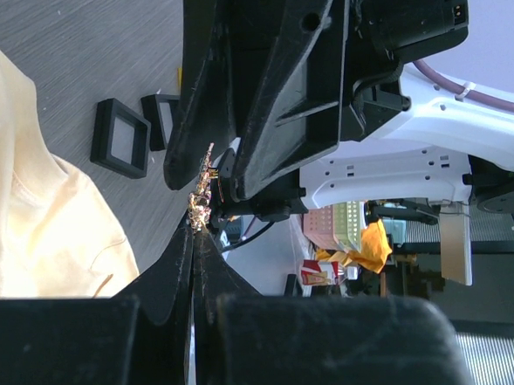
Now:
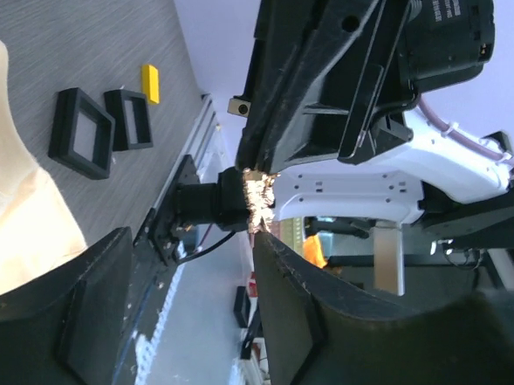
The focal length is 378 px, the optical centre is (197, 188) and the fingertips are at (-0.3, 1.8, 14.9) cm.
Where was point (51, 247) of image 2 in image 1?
[94, 240]
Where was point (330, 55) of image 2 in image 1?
[293, 62]
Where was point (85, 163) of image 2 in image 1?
[123, 165]
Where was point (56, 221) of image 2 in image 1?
[96, 217]
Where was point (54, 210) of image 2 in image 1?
[94, 208]
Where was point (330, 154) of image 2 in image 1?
[331, 148]
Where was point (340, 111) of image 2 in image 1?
[329, 104]
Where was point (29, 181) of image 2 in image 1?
[71, 184]
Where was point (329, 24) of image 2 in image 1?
[289, 28]
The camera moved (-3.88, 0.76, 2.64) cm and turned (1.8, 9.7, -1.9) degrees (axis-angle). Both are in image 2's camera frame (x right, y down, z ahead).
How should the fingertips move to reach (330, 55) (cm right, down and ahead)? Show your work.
Match in image 1: (293, 62)
Lens distortion: small
Without the rotation = (293, 62) rotated by (-1.8, -9.7, 1.9) degrees = (230, 81)
Shift in x = 230 − 330 = -100 px
Pixels from centre = 230 − 197 = 33 px
Depth = (focal length × move right − pixels from centre × move ahead) ÷ shift = (378 × (-3.88) − 33 × 2.64) ÷ (-100) = (-1466.64 − 87.12) ÷ (-100) = -1553.76 ÷ (-100) = 15.5 cm
Right of the camera = (x − centre x) × depth ÷ focal length = (330 − 197) × 15.5 ÷ 378 = 5.5 cm
Down from the camera = (y − centre y) × depth ÷ focal length = (55 − 188) × 15.5 ÷ 378 = -5.5 cm
Offset = (right, down, depth) − fingertips = (5.5, -5.5, 15.5) − (-0.3, 1.8, 14.9) = (5.8, -7.3, 0.6) cm
Is that point where the fingertips would close? no
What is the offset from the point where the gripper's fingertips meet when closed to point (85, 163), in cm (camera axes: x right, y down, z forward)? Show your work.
Match in image 1: (123, 165)
Lens distortion: small
Without the rotation = (123, 165) rotated by (-1.8, -9.7, 1.9) degrees = (54, 172)
Shift in x = 54 − 85 = -31 px
Pixels from centre = 54 − 197 = -143 px
Depth = (focal length × move right − pixels from centre × move ahead) ÷ shift = (378 × (-3.88) − (-143) × 2.64) ÷ (-31) = (-1466.64 − (-377.52)) ÷ (-31) = -1089.12 ÷ (-31) = 35.1 cm
Right of the camera = (x − centre x) × depth ÷ focal length = (85 − 197) × 35.1 ÷ 378 = -10.4 cm
Down from the camera = (y − centre y) × depth ÷ focal length = (163 − 188) × 35.1 ÷ 378 = -2.3 cm
Offset = (right, down, depth) − fingertips = (-10.4, -2.3, 35.1) − (-0.3, 1.8, 14.9) = (-10.1, -4.1, 20.2) cm
Is that point where the fingertips would close? no
